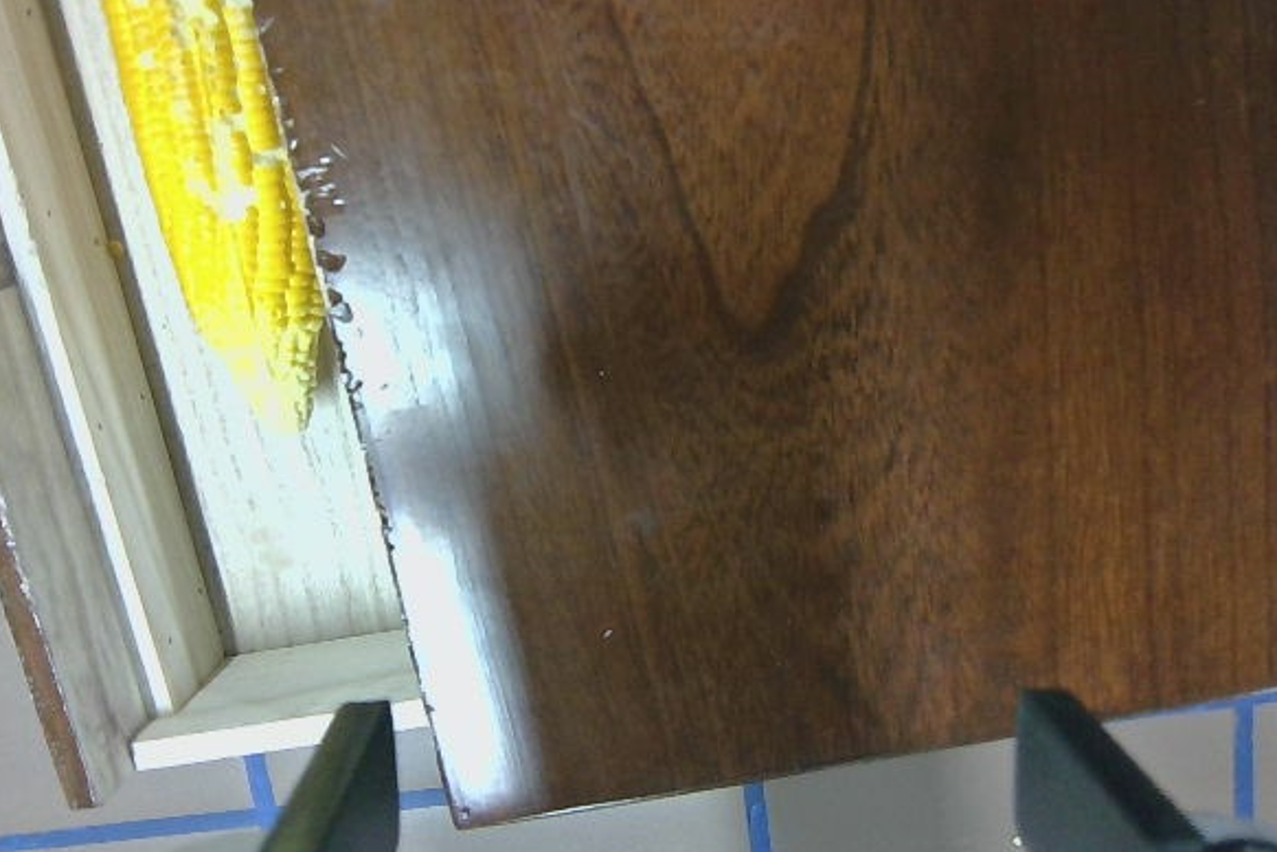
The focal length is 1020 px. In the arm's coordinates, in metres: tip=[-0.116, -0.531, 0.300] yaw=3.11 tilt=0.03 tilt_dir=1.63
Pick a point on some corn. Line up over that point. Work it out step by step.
Corn: at (207, 152)
Where the gripper would land: (669, 530)
Error right in the image ≈ -0.122 m
Error up in the image ≈ 0.097 m
Image right, in the arm's axes = (cos(yaw), sin(yaw)) = (cos(3.11), sin(3.11)) = (-1.000, 0.032)
Image up, in the arm's axes = (-sin(yaw), cos(yaw)) = (-0.032, -1.000)
Move = error right × image right + error up × image up = -0.122 × (-1.000, 0.032) + 0.097 × (-0.032, -1.000) = (0.119, -0.101) m
Goal = tip + move = (-0.116, -0.531) + (0.119, -0.101) = (0.003, -0.632) m
Distance to move = √(0.119² + (-0.101)²) = 0.156 m
Already lined up (within 0.02 m)? 0.156 ≥ 0.02, so no
